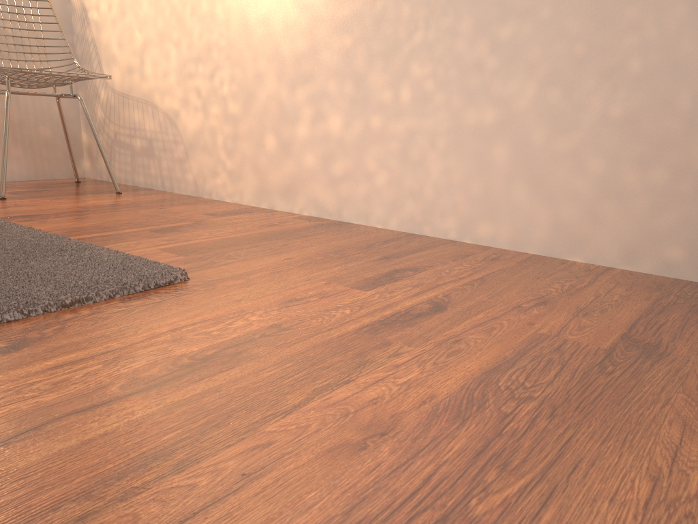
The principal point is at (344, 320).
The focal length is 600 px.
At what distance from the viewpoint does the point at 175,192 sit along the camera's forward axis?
2671mm

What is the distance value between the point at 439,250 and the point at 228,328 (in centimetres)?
89

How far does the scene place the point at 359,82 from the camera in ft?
6.55

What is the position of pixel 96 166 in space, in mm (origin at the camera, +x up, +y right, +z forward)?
(760, -1228, 2979)

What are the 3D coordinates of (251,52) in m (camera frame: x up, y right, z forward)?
(0.99, -0.34, 2.23)

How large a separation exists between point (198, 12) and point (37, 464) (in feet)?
7.23

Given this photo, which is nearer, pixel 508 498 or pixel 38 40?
pixel 508 498

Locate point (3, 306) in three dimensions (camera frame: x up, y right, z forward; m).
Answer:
(0.02, -0.58, 1.03)

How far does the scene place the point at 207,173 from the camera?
2.52 m

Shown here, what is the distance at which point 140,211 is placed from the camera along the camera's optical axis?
2157 mm

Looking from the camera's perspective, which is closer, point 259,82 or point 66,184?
point 259,82

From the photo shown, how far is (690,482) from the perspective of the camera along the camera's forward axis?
2.14ft

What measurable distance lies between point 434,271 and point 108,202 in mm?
1430

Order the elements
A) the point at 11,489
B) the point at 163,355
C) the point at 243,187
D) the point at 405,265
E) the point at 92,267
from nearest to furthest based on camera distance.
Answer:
the point at 11,489
the point at 163,355
the point at 92,267
the point at 405,265
the point at 243,187

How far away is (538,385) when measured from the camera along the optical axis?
0.87m

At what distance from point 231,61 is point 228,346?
5.63ft

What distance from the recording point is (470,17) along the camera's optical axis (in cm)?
173

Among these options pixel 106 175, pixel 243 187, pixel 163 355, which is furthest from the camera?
pixel 106 175

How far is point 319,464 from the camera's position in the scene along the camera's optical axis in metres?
0.65

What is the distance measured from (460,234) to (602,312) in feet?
2.40

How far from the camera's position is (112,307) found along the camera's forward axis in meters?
1.11

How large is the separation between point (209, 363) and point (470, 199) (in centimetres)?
122

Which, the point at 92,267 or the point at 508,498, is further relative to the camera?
the point at 92,267
